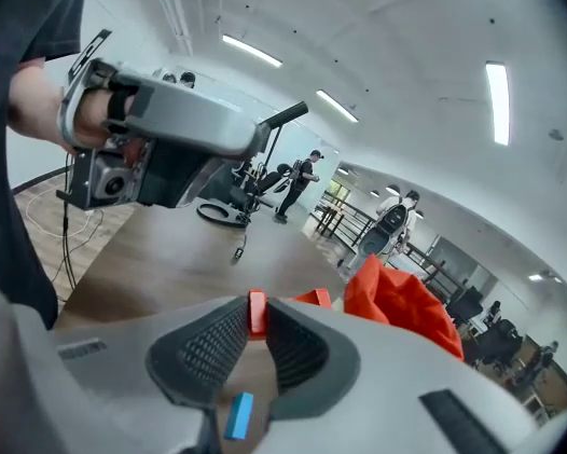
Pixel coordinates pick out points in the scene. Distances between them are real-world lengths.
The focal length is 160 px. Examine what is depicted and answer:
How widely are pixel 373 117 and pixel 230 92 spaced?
3.94 metres

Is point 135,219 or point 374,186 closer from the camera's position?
point 135,219

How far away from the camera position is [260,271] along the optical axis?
18.14 inches

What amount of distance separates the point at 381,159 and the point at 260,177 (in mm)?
4648

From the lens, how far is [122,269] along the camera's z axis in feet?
0.71

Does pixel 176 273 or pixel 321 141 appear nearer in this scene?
pixel 176 273

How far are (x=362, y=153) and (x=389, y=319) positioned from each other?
17.508 feet

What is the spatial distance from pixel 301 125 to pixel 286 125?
0.47m

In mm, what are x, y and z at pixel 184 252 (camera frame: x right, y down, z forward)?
(-242, 67, 355)

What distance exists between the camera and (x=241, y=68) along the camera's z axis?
2981 mm

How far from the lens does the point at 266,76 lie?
129.04 inches

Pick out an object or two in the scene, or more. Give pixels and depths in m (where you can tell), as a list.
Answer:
- red block (257, 313)
- orange liner (402, 303): 0.242 m
- blue block (237, 415)

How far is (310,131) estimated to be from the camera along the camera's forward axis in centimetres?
443.1

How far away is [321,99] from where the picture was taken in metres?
4.02

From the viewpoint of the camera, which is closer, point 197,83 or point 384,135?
point 197,83

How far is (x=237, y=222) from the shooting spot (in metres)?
0.62

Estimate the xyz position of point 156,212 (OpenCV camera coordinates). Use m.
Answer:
(-0.389, -0.041, 0.411)

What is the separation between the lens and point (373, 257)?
0.724 ft
